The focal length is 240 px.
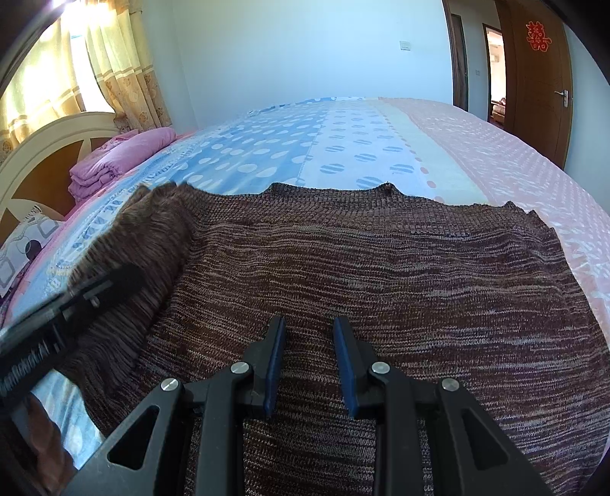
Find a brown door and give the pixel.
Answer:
[538,84]

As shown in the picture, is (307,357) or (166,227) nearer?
(307,357)

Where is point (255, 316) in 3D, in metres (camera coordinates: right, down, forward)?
(-0.031, 0.031, 0.133)

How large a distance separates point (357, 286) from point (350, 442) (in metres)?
0.085

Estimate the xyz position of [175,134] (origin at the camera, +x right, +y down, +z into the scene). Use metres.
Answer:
(-0.793, -0.776, 1.086)

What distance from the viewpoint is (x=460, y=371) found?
8.8 centimetres

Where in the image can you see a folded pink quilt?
(117, 156)

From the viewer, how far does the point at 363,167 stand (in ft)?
0.890

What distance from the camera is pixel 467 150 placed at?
303 millimetres

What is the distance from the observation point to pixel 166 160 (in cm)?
58.6

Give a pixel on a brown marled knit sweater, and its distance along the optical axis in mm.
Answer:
(381, 274), 137 mm

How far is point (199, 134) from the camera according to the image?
0.851 metres

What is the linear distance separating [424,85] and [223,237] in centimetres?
220.5

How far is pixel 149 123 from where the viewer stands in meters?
1.185

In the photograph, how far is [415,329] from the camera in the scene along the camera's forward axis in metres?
0.109

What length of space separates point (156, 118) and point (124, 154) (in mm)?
850

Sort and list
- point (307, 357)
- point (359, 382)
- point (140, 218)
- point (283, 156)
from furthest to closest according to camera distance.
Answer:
point (283, 156) → point (140, 218) → point (307, 357) → point (359, 382)

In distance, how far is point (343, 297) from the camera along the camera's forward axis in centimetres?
13.1

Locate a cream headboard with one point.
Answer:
[50, 133]

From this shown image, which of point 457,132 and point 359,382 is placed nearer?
point 359,382

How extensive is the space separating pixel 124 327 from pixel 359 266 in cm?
16.4
